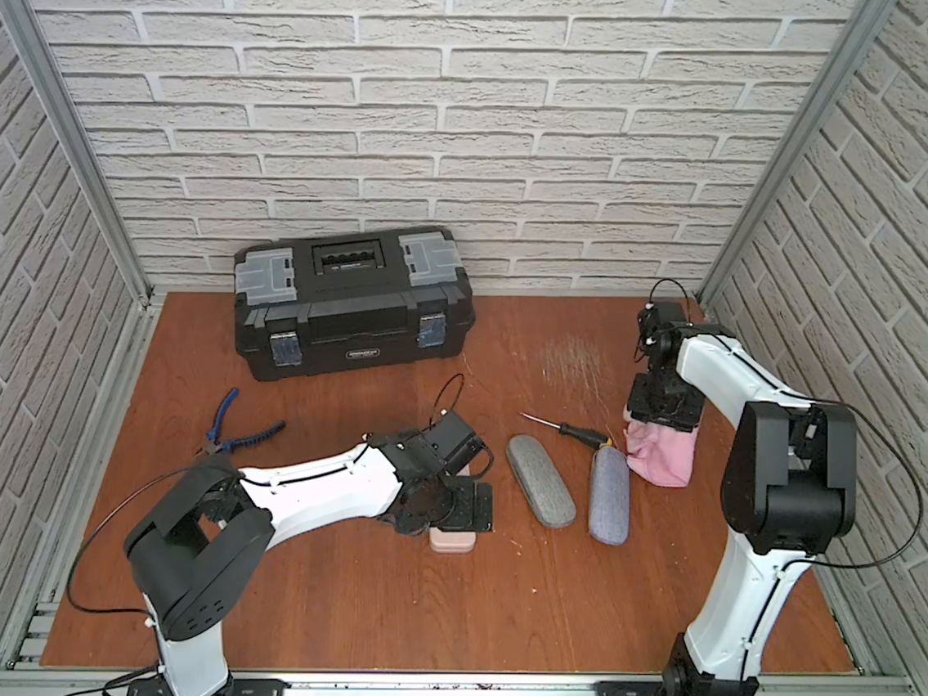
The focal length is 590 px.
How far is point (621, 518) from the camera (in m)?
0.896
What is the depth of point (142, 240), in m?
1.177
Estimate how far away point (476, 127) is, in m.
0.988
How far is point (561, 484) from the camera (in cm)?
93.0
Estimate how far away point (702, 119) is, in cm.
97.6
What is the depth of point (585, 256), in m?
1.206
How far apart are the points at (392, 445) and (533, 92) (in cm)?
62.9
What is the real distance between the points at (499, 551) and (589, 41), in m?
0.777
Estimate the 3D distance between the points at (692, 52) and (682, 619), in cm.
83.3
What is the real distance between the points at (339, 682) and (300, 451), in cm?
35.9
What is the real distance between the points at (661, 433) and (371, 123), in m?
0.685
